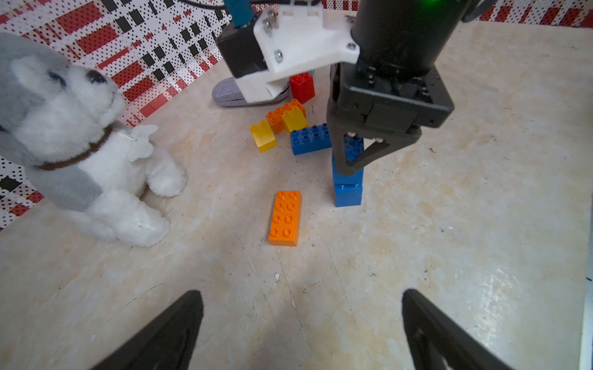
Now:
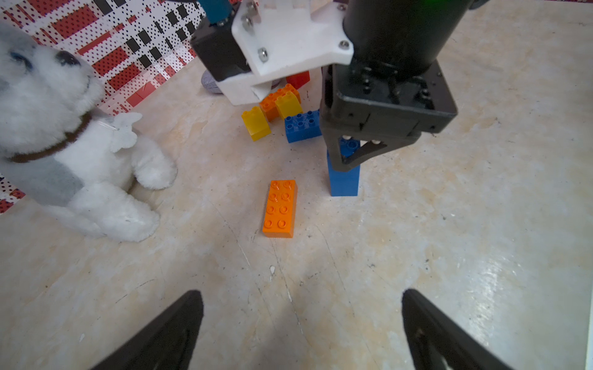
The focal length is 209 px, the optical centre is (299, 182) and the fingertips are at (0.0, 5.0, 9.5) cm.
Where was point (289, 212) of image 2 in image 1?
[294, 222]
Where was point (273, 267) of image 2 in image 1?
[277, 274]
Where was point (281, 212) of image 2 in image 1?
[286, 221]
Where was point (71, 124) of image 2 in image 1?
[95, 135]
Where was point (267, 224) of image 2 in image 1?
[273, 232]
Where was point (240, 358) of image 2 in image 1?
[245, 362]
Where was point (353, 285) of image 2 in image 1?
[354, 294]
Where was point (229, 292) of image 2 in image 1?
[235, 297]
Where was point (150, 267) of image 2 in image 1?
[160, 271]
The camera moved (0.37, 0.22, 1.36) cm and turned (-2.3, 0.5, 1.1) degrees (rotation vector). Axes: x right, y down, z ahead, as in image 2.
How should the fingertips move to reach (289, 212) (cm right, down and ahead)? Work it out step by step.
Same point in image 1: (294, 222)
Lens distortion: small
Corrected for the turn = (294, 222) rotated by (2.3, -0.5, -1.1) degrees = (293, 213)
Disparity in x = 293 - 289 = 4 px, too small to triangulate
Depth by eye ≈ 23.8 cm
Right of the camera = (x - centre x) * depth / focal length = (289 - 299) * 23.8 / 209 = -1.1 cm
Down from the camera = (y - centre y) * depth / focal length = (212 - 182) * 23.8 / 209 = 3.4 cm
From the fingertips = (right, down, depth) - fingertips = (-1.1, 3.4, 23.8) - (0.0, 5.0, 9.5) = (-1.1, -1.6, 14.3) cm
Between the fingers? no
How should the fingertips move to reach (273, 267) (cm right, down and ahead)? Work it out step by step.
Same point in image 1: (277, 274)
Lens distortion: small
Corrected for the turn = (277, 274) rotated by (2.3, -0.5, -1.1) degrees = (277, 265)
Disparity in x = 277 - 273 = 4 px, too small to triangulate
Depth by eye ≈ 23.0 cm
Right of the camera ≈ -2.9 cm
Down from the camera ≈ 8.8 cm
From the fingertips = (right, down, depth) - fingertips = (-2.9, 8.8, 23.0) - (0.0, 5.0, 9.5) = (-2.9, 3.8, 13.5) cm
Between the fingers? no
